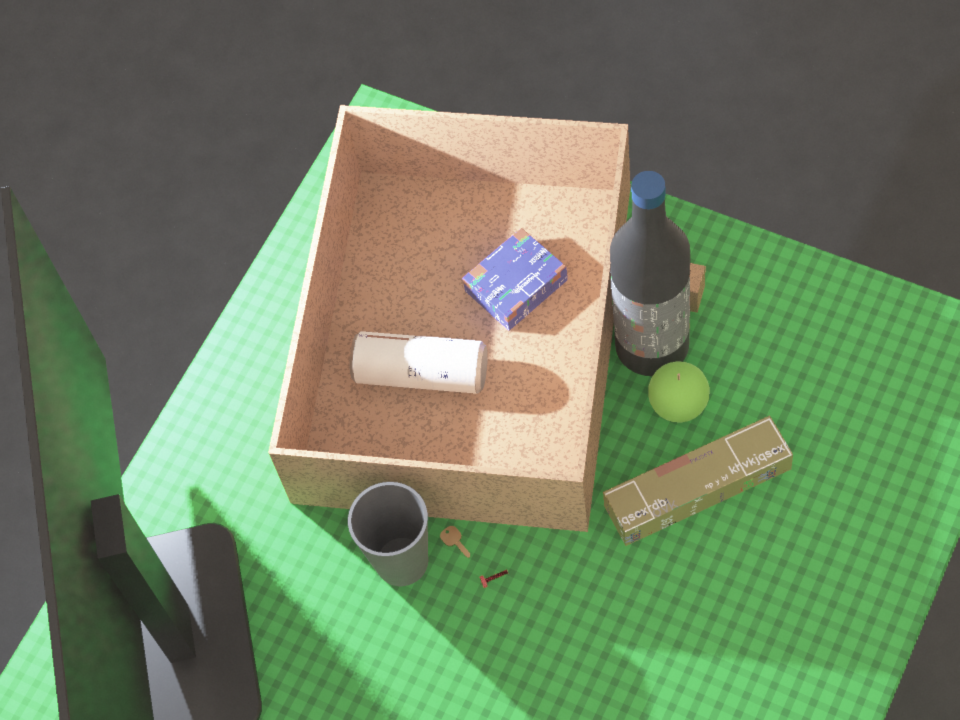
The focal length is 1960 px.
<question>So how far is the box at pixel (697, 480) from the cup at pixel (390, 530)?
A) 0.30 meters
B) 0.06 meters
C) 0.11 meters
D) 0.18 meters</question>
<answer>A</answer>
<question>So how far is pixel (680, 35) from the key at pixel (453, 539)?
A) 2.29 meters
B) 1.52 meters
C) 5.18 meters
D) 3.44 meters</question>
<answer>B</answer>
<question>So how far is pixel (567, 181) from pixel (929, 190)?
A) 0.33 meters
B) 0.61 meters
C) 1.13 meters</question>
<answer>C</answer>
<question>So how far is pixel (53, 235) from pixel (96, 714)?
A) 3.74 meters
B) 1.75 meters</question>
<answer>B</answer>
<question>So how far is pixel (445, 50) from pixel (385, 343)?
A) 2.79 meters
B) 0.33 meters
C) 0.67 meters
D) 1.37 meters</question>
<answer>D</answer>
